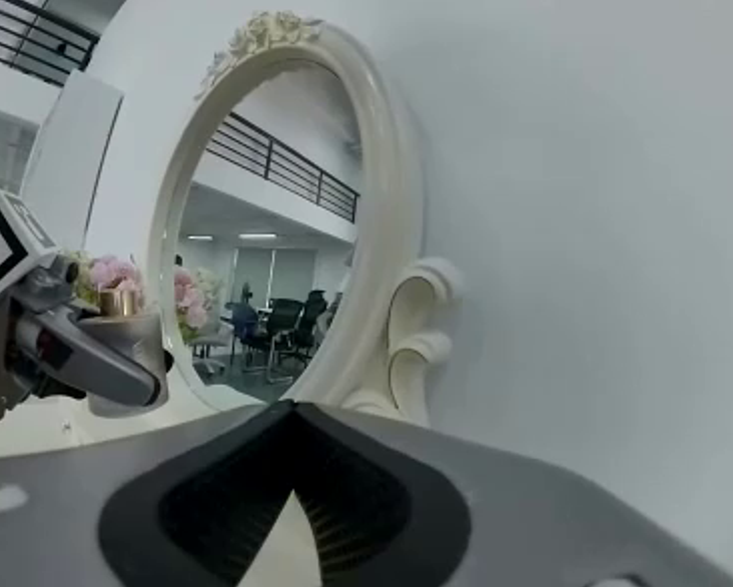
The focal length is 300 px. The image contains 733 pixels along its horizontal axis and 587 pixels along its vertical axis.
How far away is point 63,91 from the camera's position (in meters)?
0.64

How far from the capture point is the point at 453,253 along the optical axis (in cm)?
29.4

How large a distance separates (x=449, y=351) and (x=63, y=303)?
32.8 cm

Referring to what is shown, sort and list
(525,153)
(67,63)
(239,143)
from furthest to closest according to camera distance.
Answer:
(67,63) > (239,143) > (525,153)

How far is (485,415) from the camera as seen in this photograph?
0.28 metres

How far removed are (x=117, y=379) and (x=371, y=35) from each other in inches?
18.91

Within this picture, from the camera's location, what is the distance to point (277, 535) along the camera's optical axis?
0.981 feet

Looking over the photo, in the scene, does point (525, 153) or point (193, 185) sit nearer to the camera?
point (525, 153)

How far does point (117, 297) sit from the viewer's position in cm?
17.9

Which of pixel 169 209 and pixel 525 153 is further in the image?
pixel 169 209

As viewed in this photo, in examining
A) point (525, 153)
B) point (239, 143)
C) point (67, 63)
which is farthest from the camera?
point (67, 63)

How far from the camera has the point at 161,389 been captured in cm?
17.1

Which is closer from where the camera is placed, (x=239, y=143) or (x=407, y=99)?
(x=407, y=99)

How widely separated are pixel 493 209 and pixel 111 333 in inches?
13.20

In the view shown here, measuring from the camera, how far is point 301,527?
0.973 ft

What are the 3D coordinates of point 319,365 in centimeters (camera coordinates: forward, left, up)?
(29.4, 4.4, -7.1)

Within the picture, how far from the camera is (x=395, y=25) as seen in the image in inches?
12.66

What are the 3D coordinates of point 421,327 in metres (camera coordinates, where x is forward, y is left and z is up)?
(0.270, -0.048, -0.030)

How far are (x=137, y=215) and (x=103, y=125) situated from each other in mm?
702

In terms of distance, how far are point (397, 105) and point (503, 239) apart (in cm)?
17.0

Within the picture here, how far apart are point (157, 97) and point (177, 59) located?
0.431ft

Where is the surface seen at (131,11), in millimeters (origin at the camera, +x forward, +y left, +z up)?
(1163, 1536, 1987)

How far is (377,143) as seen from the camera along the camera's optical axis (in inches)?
10.97
